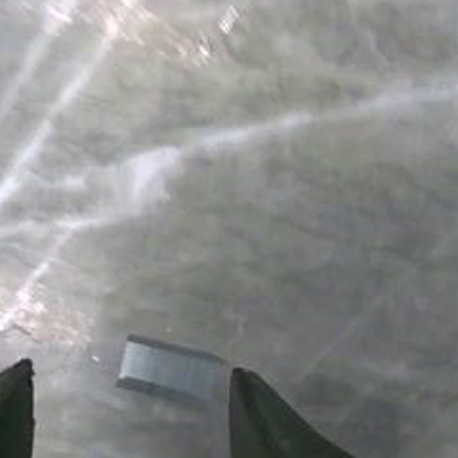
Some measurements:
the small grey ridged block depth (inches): 8
